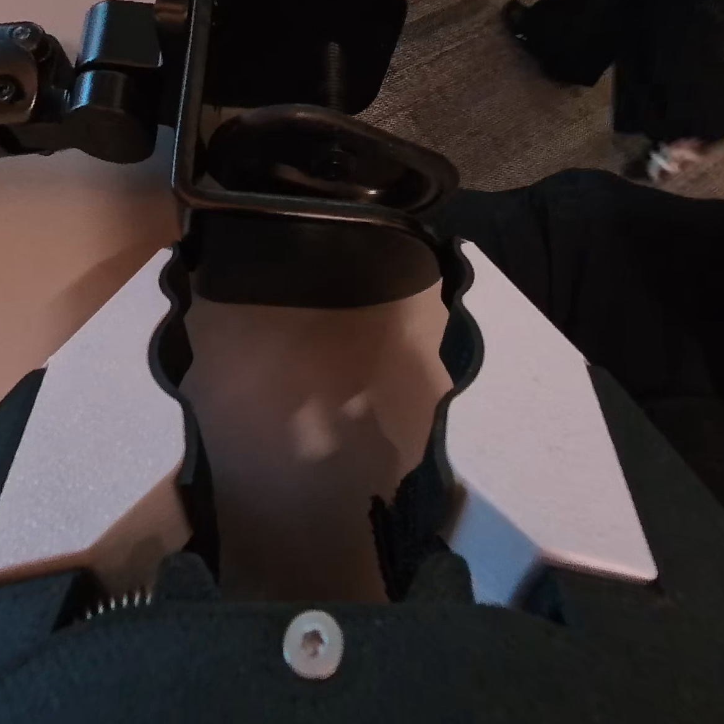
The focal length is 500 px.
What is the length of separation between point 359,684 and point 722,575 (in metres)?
0.045

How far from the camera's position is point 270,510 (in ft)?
0.487

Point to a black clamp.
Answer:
[289, 103]

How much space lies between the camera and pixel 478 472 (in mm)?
75

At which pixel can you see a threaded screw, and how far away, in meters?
[331, 70], 0.145 meters

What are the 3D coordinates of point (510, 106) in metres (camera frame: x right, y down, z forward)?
(0.350, -0.629, 1.172)

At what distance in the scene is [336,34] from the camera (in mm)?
140

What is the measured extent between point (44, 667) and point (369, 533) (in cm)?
11.1

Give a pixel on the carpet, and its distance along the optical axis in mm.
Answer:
[527,90], 1197 mm

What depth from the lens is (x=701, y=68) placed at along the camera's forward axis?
37.39 inches

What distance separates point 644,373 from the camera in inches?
14.08

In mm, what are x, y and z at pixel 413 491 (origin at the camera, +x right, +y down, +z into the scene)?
(14, 37, 158)

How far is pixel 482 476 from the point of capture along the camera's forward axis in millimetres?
75

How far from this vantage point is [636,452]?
80mm

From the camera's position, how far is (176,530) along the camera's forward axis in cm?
7.3
